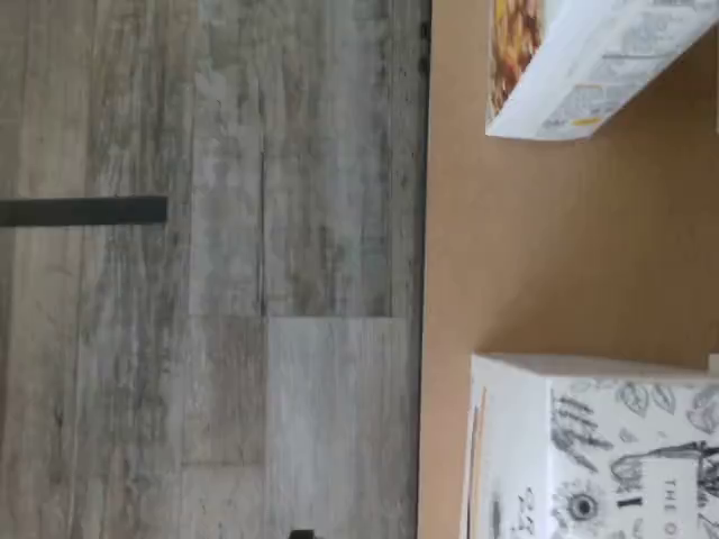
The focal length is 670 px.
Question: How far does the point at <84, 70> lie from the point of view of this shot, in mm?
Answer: Approximately 463 mm.

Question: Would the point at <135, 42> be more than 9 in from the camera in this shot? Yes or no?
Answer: yes

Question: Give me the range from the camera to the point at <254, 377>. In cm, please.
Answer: 44.4 cm.

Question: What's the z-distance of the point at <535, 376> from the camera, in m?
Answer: The point at <535, 376> sits about 0.207 m away.

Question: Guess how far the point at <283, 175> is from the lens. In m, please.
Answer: Close to 0.455 m.

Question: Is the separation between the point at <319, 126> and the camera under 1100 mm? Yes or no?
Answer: yes

